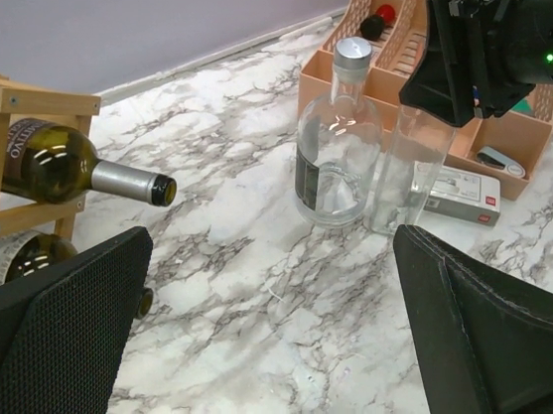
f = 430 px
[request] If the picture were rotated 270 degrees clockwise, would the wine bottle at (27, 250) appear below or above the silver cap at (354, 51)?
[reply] below
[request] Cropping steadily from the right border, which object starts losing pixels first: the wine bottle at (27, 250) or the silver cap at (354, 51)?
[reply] the silver cap
